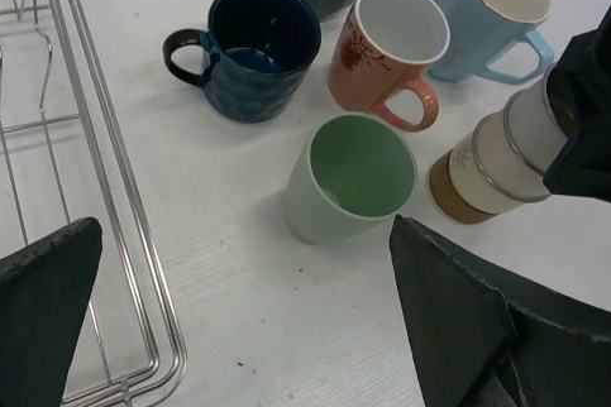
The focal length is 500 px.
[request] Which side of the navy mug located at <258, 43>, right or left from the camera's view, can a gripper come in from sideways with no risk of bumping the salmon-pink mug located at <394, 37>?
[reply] left
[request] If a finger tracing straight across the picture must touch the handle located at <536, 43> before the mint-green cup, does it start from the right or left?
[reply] right
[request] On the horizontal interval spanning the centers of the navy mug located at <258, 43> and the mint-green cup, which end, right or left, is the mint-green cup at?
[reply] right
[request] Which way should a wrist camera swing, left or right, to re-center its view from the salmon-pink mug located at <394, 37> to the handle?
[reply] right
